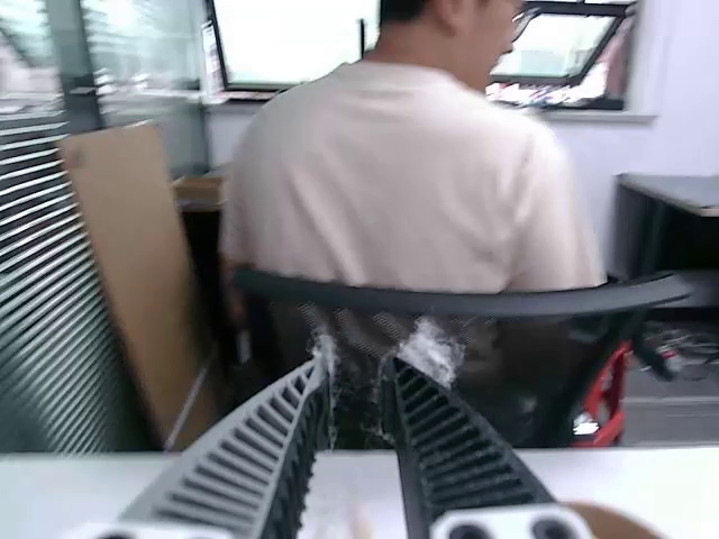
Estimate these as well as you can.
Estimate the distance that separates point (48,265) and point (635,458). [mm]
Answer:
903 mm
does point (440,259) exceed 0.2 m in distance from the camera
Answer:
Yes
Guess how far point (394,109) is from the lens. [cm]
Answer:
52.9 cm
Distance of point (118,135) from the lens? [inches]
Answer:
44.1 in
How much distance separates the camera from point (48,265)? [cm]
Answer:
86.7 cm
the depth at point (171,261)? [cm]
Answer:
135.8 cm
